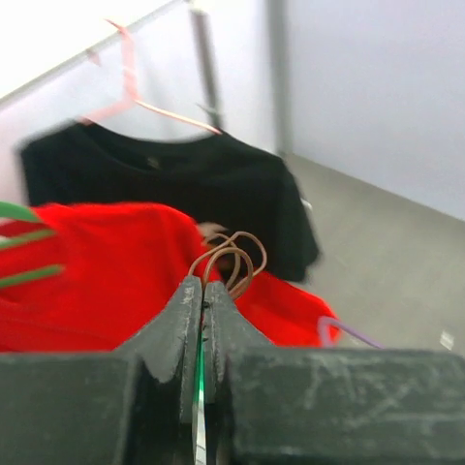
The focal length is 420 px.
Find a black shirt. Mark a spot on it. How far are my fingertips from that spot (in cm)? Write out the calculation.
Where the fingertips would meet: at (200, 285), depth ~ 14.9 cm
Black shirt: at (211, 176), depth ~ 58.9 cm
Ahead = object depth - fingertip depth = 58.9 - 14.9 = 44.0 cm
Right of the fingertips ~ 0.9 cm
Down from the fingertips ~ -10.0 cm
Total distance = sqrt(ahead**2 + right**2 + down**2) = sqrt(44.0**2 + 0.9**2 + (-10.0)**2) = 45.1 cm
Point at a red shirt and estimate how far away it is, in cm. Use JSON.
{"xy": [126, 246], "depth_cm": 49.1}
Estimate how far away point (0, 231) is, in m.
0.467
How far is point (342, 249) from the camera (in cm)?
87.9
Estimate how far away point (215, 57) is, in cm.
85.0
